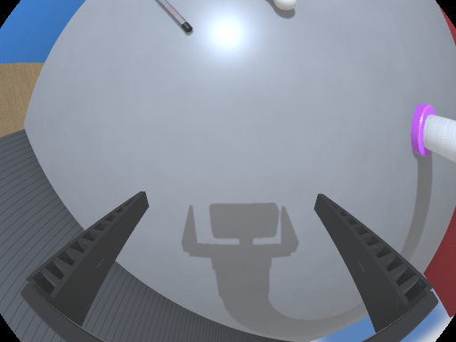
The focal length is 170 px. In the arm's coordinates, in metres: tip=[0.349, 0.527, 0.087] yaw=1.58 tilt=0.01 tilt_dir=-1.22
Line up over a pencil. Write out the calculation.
Pencil: at (175, 15)
Where the gripper would land: (233, 152)
Gap right in the picture ≈ -0.060 m
Gap up in the picture ≈ 0.153 m
Picture right, in the arm's axes = (cos(yaw), sin(yaw)) = (cos(1.58), sin(1.58)) = (-0.009, 1.000)
Picture up, in the arm's axes = (-sin(yaw), cos(yaw)) = (-1.000, -0.009)
Move = gap right · picture right + gap up · picture up = -0.060 · (-0.009, 1.000) + 0.153 · (-1.000, -0.009) = (-0.152, -0.061) m
Target = tip + move = (0.349, 0.527) + (-0.152, -0.061) = (0.197, 0.466) m
Length of the move = √((-0.152)² + (-0.061)²) = 0.164 m
Lined up already (within 0.02 m)? 0.164 ≥ 0.02, so no
